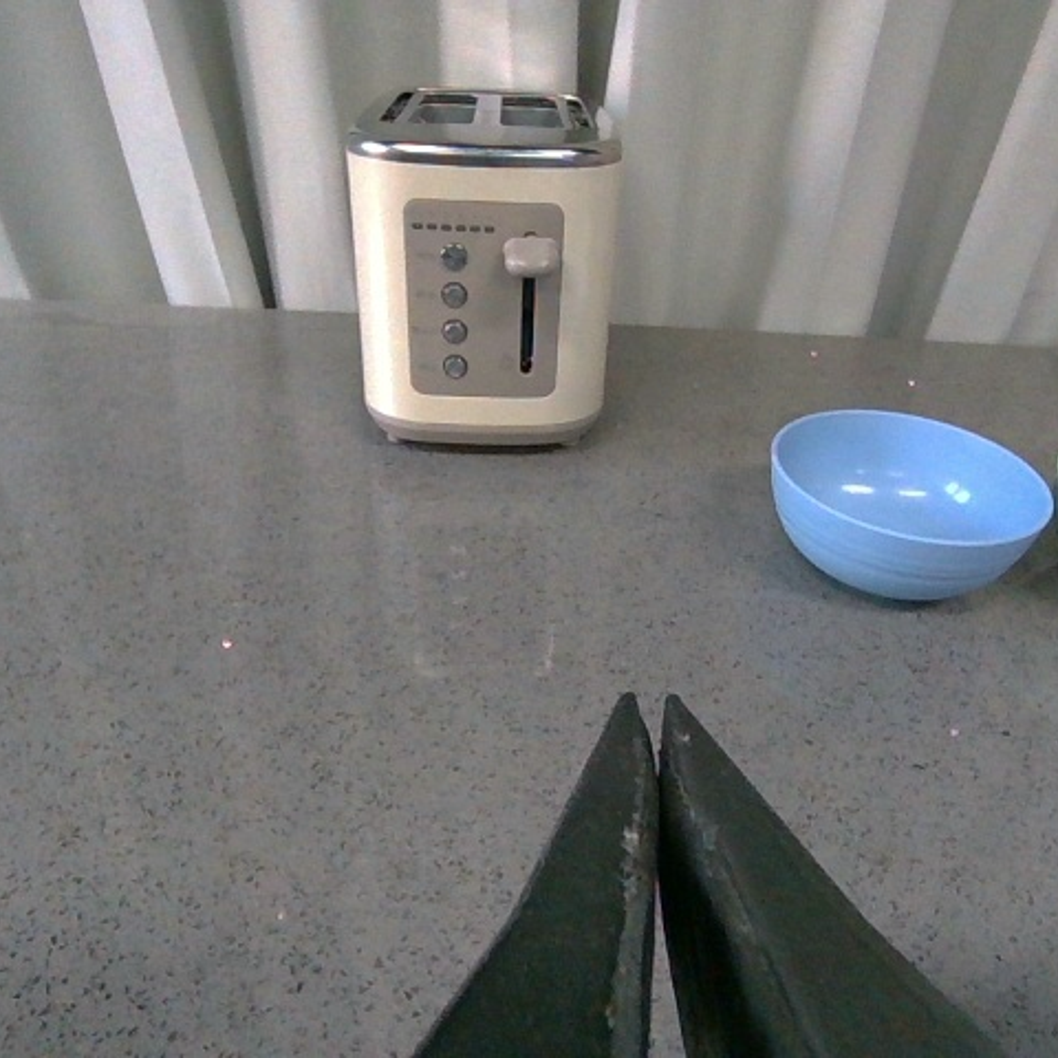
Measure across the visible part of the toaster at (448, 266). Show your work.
Real size ~ 14.1 cm
Opposite edges: (358, 266), (611, 266)
Apparent size = 611 - 358 = 253 px
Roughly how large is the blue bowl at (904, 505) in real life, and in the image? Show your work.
Real size ~ 13.1 cm
Opposite edges: (776, 504), (1052, 504)
Apparent size = 1052 - 776 = 276 px
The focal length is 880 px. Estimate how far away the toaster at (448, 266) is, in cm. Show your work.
Depth = focal length * real size / apparent size = 880 * 14.1 / 253 = 49.0 cm
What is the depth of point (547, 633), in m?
0.41
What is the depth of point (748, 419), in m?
0.62
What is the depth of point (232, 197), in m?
0.73
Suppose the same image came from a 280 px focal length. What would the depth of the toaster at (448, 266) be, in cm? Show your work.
Depth = focal length * real size / apparent size = 280 * 14.1 / 253 = 15.6 cm
